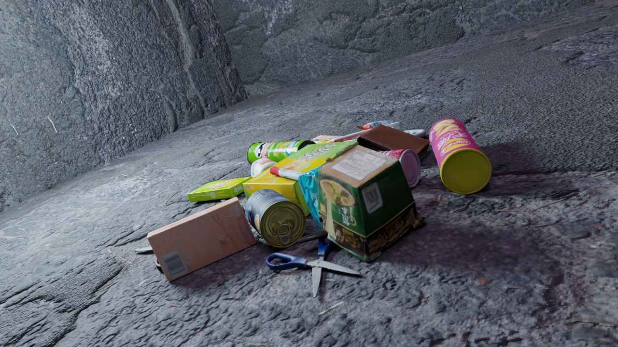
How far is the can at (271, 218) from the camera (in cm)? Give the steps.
Edges: (250, 195), (297, 241)
True size across the line of sight ≈ 10.8 cm
Size in pixels = √((297 - 250)² + (241 - 195)²) = 66 px
Focal length ≈ 440 px
Depth = focal length · true size / size in pixels = 440 · 10.8 / 66 = 72.0 cm
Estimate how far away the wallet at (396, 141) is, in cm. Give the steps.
Edges: (360, 135), (424, 154)
True size across the line of sight ≈ 13.3 cm
Size in pixels = √((424 - 360)² + (154 - 135)²) = 67 px
Depth = focal length · true size / size in pixels = 440 · 13.3 / 67 = 87.3 cm
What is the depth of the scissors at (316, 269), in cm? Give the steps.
Edges: (266, 259), (359, 274)
True size across the line of sight ≈ 13.1 cm
Size in pixels = √((359 - 266)² + (274 - 259)²) = 94 px
Depth = focal length · true size / size in pixels = 440 · 13.1 / 94 = 61.3 cm
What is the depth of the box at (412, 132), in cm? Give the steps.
Edges: (332, 138), (427, 134)
True size across the line of sight ≈ 22.0 cm
Size in pixels = √((427 - 332)² + (138 - 134)²) = 95 px
Depth = focal length · true size / size in pixels = 440 · 22.0 / 95 = 101.9 cm
